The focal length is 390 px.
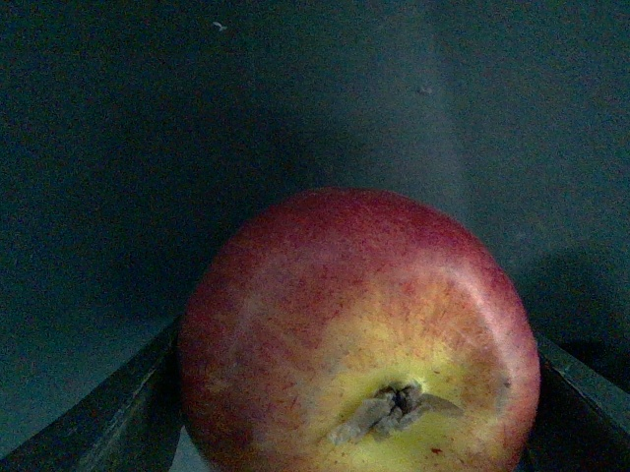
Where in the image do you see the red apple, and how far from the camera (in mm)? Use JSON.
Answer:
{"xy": [359, 335], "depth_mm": 62}

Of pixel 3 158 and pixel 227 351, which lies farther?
pixel 3 158

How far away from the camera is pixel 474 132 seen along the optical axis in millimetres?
143

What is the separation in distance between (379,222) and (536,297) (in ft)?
0.335

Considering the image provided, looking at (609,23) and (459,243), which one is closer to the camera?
(459,243)

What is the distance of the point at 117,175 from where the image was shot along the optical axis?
13.7 centimetres

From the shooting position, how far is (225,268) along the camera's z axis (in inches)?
2.75

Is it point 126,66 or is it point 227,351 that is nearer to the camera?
point 227,351

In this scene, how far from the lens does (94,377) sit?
0.132 metres

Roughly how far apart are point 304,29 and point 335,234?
0.110 metres

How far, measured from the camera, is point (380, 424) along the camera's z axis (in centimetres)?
6.2

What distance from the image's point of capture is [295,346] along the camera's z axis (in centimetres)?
6.1

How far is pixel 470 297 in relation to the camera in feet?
0.219

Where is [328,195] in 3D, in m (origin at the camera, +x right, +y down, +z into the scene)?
(0.002, -0.009, 0.074)

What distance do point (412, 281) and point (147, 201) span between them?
0.107 metres

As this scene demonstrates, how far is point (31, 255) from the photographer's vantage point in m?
0.134

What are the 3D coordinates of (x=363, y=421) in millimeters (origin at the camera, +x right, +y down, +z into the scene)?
(8, 29, 62)

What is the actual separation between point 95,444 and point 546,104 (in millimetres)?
169
